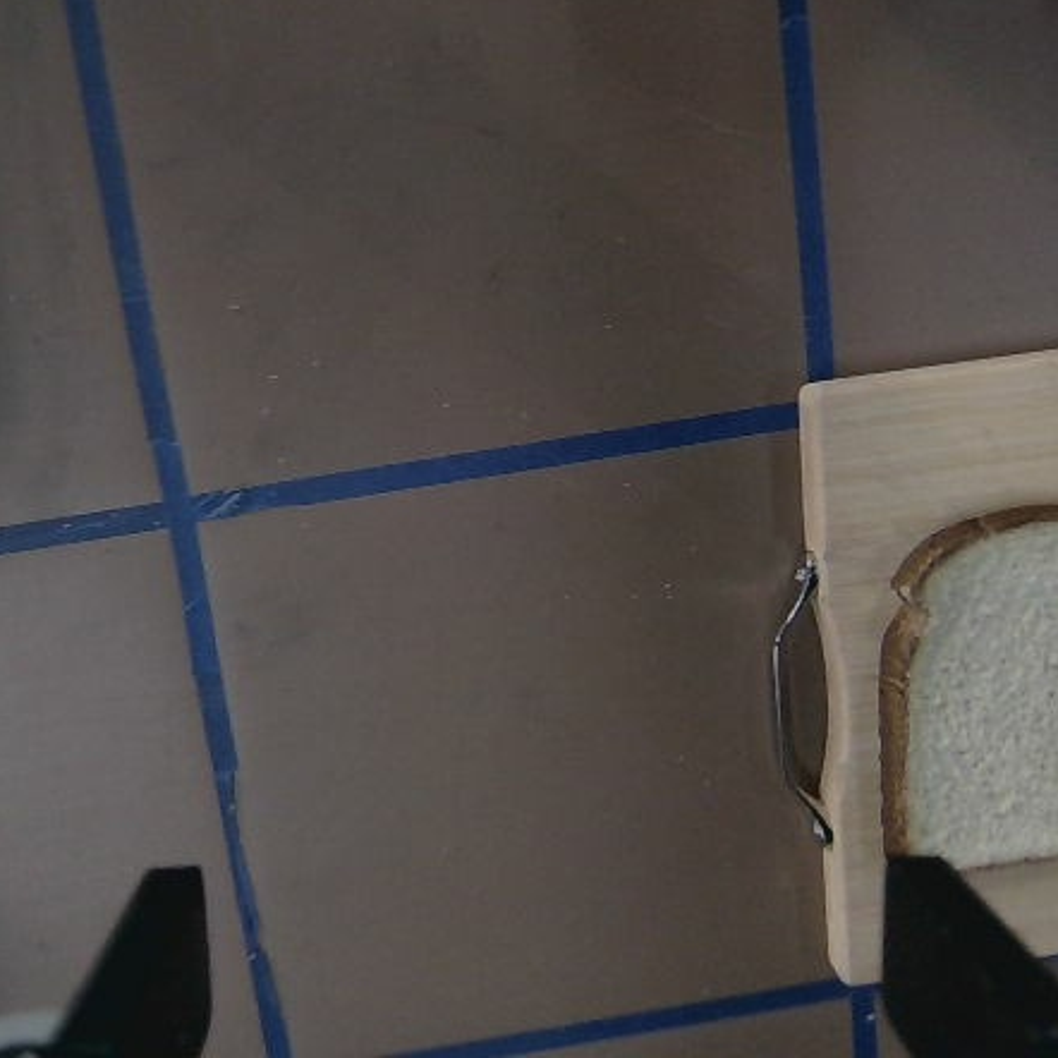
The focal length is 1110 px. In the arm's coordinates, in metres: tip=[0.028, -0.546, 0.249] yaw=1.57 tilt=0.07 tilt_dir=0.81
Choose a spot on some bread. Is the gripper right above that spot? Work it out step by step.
Bread: at (1028, 649)
Where the gripper would land: (457, 549)
Offset right in the image: about 0.205 m
Offset up in the image: about -0.039 m
Image right, in the arm's axes = (cos(yaw), sin(yaw)) = (cos(1.57), sin(1.57)) = (0.001, 1.000)
Image up, in the arm's axes = (-sin(yaw), cos(yaw)) = (-1.000, 0.001)
Move = offset right * image right + offset up * image up = 0.205 * (0.001, 1.000) + (-0.039) * (-1.000, 0.001) = (0.039, 0.205) m
New position = tip + move = (0.028, -0.546) + (0.039, 0.205) = (0.067, -0.341) m
Length of the move = sqrt(0.039^2 + 0.205^2) = 0.209 m
Lined up (within 0.02 m)? 0.209 >= 0.02, so no
